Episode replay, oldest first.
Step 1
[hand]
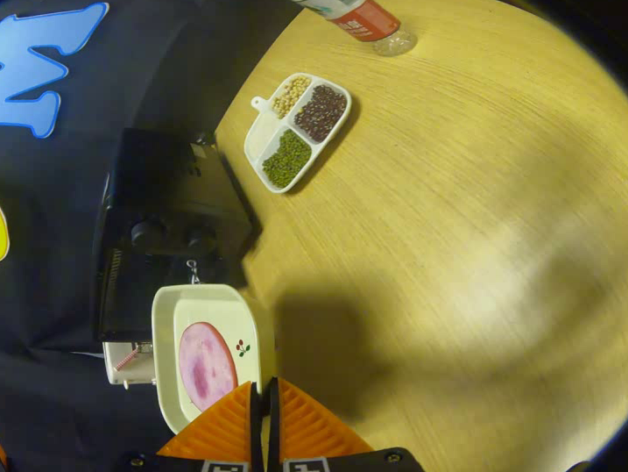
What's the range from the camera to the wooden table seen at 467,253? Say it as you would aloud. eighteen centimetres
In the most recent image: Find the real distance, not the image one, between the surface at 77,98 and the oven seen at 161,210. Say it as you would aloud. thirty-five centimetres
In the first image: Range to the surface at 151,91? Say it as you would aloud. thirty-seven centimetres
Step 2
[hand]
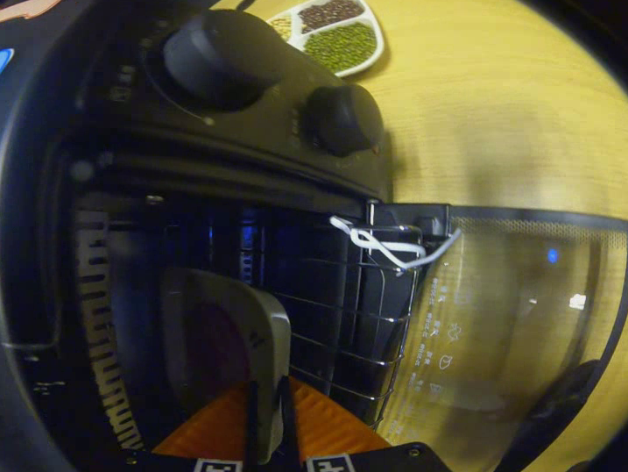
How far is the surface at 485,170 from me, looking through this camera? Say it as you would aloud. fifteen centimetres
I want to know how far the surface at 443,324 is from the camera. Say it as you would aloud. fifteen centimetres
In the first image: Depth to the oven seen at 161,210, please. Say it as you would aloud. twenty-five centimetres
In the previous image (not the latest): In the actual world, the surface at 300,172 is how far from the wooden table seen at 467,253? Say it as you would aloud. nineteen centimetres
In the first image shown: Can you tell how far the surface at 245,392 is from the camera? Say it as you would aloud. eleven centimetres
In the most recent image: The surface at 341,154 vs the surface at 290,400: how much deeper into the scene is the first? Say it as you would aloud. three centimetres
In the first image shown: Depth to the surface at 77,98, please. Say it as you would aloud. thirty centimetres
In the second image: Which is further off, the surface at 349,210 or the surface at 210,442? the surface at 349,210
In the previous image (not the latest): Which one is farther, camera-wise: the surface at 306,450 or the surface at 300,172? the surface at 300,172
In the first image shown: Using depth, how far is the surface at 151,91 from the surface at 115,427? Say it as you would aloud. one hundred thirty-two centimetres
